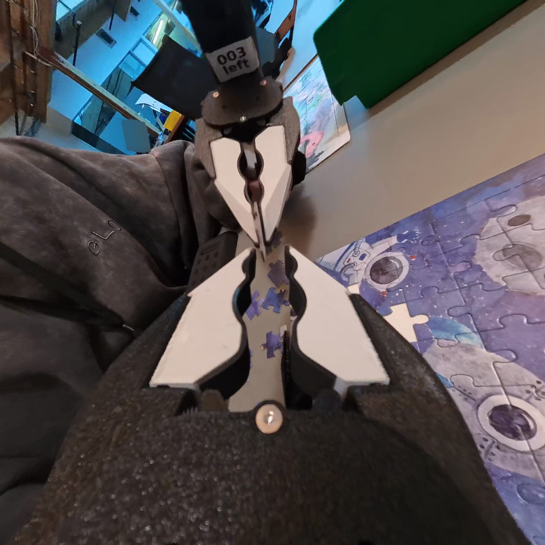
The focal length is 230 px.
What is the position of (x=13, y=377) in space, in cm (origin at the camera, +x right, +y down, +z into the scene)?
(-26.0, 10.6, 22.9)

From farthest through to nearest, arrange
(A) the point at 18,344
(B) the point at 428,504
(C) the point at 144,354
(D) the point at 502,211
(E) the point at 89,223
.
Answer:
(E) the point at 89,223, (A) the point at 18,344, (D) the point at 502,211, (C) the point at 144,354, (B) the point at 428,504

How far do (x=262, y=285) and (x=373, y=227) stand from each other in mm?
145

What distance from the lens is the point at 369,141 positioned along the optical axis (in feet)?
0.829

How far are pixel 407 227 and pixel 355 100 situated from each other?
8.83 inches

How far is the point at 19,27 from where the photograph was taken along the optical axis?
3.883 metres

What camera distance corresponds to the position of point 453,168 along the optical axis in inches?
6.85

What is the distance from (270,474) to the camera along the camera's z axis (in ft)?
0.142

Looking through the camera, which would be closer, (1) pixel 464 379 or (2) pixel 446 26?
(1) pixel 464 379

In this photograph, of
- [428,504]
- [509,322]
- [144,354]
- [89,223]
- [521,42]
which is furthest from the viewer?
[89,223]

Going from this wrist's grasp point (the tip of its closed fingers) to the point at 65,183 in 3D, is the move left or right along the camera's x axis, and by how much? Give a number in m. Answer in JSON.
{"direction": "left", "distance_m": 0.305}

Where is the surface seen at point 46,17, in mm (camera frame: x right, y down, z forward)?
(-3791, -4277, 3839)

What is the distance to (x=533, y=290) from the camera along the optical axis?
0.392 feet

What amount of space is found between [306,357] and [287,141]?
17.3 cm

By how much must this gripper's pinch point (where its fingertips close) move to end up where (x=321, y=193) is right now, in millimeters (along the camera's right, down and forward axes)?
(60, -81, 126)

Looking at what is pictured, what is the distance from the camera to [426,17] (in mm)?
195

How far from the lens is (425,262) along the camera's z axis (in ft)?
0.535

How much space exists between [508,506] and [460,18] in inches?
13.28

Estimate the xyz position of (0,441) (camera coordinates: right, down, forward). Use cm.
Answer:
(-26.4, 16.5, 22.3)

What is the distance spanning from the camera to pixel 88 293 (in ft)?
1.061

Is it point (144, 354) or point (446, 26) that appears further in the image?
point (446, 26)

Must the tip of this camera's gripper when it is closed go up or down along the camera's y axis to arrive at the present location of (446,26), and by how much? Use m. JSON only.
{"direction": "up", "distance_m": 0.200}

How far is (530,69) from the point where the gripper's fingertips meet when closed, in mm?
224

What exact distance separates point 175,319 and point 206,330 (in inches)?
0.53

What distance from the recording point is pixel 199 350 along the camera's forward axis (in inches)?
2.81

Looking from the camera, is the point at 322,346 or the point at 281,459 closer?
the point at 281,459

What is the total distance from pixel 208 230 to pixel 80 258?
0.199m
